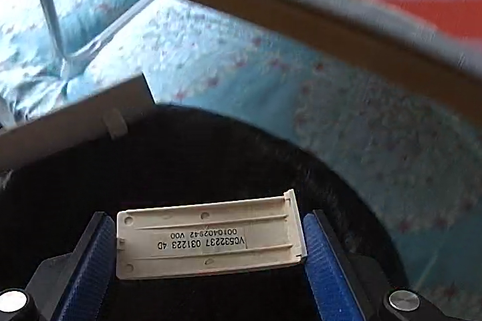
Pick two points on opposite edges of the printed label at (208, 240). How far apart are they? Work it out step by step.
Physical span: about 2.9 cm
Edge pixels: (152, 245), (245, 238)
Span in the image = sqrt((245 - 152)^2 + (245 - 238)^2) = 93 px
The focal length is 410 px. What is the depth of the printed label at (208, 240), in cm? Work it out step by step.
Distance = focal length * physical span / span in the image = 410 * 2.9 / 93 = 12.8 cm
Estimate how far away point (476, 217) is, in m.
0.326
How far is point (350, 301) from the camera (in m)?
0.076
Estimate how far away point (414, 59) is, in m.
0.107
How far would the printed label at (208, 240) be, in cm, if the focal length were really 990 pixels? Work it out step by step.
Distance = focal length * physical span / span in the image = 990 * 2.9 / 93 = 30.9 cm
